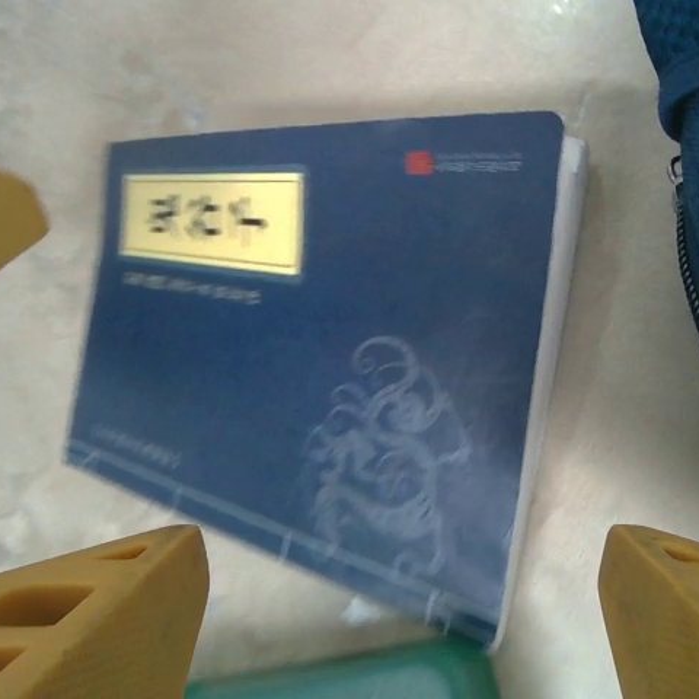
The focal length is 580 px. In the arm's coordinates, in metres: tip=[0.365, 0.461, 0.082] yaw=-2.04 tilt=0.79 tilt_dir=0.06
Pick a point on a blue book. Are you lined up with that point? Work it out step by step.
Blue book: pixel (318, 374)
Where the gripper would land if it went straight down: (501, 523)
Error right in the picture ≈ -0.054 m
Error up in the picture ≈ 0.039 m
Picture right, in the arm's axes = (cos(yaw), sin(yaw)) = (cos(-2.04), sin(-2.04)) = (-0.452, -0.892)
Picture up, in the arm's axes = (-sin(yaw), cos(yaw)) = (0.892, -0.452)
Move = error right · picture right + error up · picture up = -0.054 · (-0.452, -0.892) + 0.039 · (0.892, -0.452) = (0.059, 0.031) m
New position = tip + move = (0.365, 0.461) + (0.059, 0.031) = (0.424, 0.492) m
Length of the move = √(0.059² + 0.031²) = 0.067 m
Lined up (within 0.02 m)? 0.067 ≥ 0.02, so no
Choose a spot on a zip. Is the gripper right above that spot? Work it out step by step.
Zip: pixel (692, 297)
Where the gripper would land if it went straight down: (501, 523)
Error right in the picture ≈ 0.045 m
Error up in the picture ≈ 0.048 m
Picture right, in the arm's axes = (cos(yaw), sin(yaw)) = (cos(-2.04), sin(-2.04)) = (-0.452, -0.892)
Picture up, in the arm's axes = (-sin(yaw), cos(yaw)) = (0.892, -0.452)
Move = error right · picture right + error up · picture up = 0.045 · (-0.452, -0.892) + 0.048 · (0.892, -0.452) = (0.022, -0.062) m
New position = tip + move = (0.365, 0.461) + (0.022, -0.062) = (0.387, 0.399) m
Length of the move = √(0.022² + (-0.062)²) = 0.066 m
Lined up (within 0.02 m)? 0.066 ≥ 0.02, so no
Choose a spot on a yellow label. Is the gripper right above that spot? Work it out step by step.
Yellow label: pixel (223, 219)
Where the gripper would land if it went straight down: (501, 523)
Error right in the picture ≈ -0.089 m
Error up in the picture ≈ 0.092 m
Picture right, in the arm's axes = (cos(yaw), sin(yaw)) = (cos(-2.04), sin(-2.04)) = (-0.452, -0.892)
Picture up, in the arm's axes = (-sin(yaw), cos(yaw)) = (0.892, -0.452)
Move = error right · picture right + error up · picture up = -0.089 · (-0.452, -0.892) + 0.092 · (0.892, -0.452) = (0.122, 0.038) m
New position = tip + move = (0.365, 0.461) + (0.122, 0.038) = (0.487, 0.499) m
Length of the move = √(0.122² + 0.038²) = 0.128 m
Lined up (within 0.02 m)? 0.128 ≥ 0.02, so no
